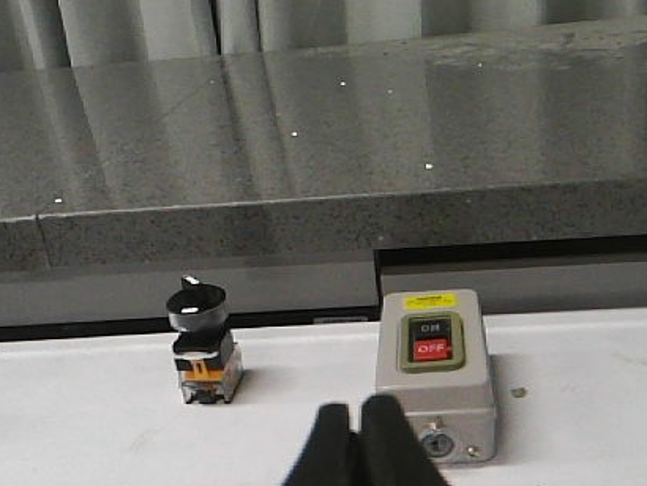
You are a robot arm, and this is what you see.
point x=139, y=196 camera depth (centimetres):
54.4
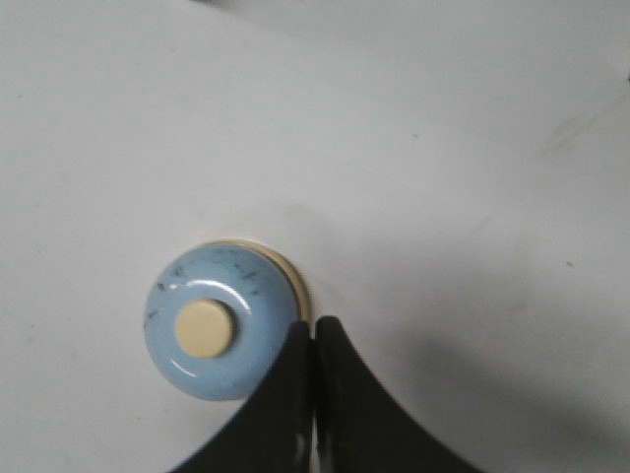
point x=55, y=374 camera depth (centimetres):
21.4
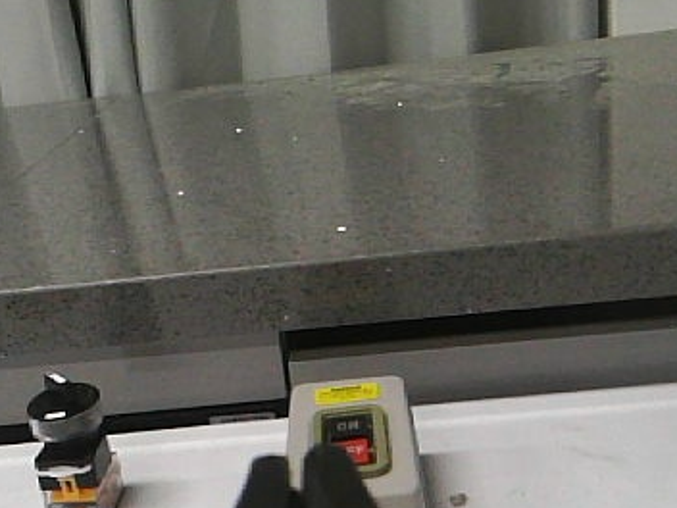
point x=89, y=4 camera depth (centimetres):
106.5
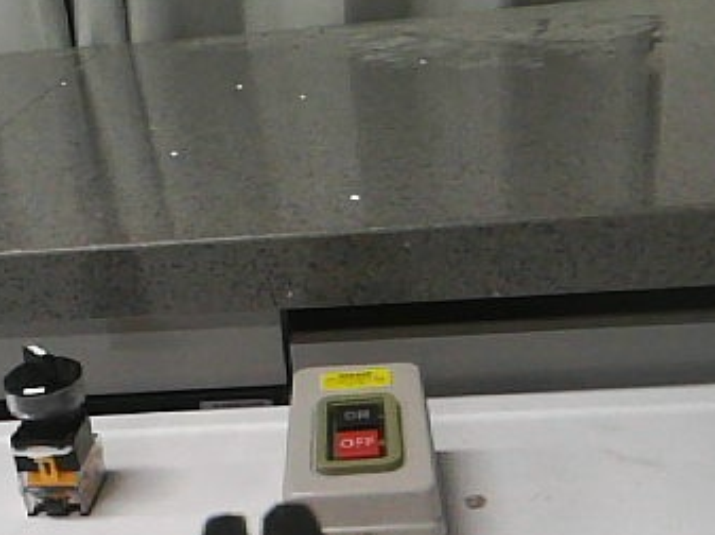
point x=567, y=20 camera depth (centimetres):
97.9
